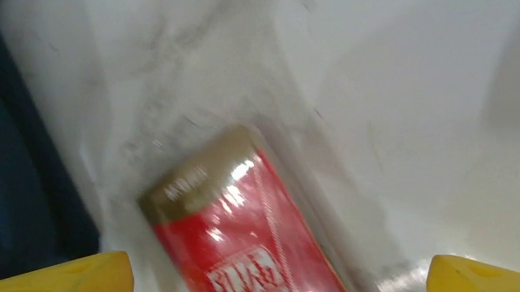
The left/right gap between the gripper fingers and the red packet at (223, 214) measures 23 mm to the left.
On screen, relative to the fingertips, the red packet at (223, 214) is higher.
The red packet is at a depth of 134 mm.
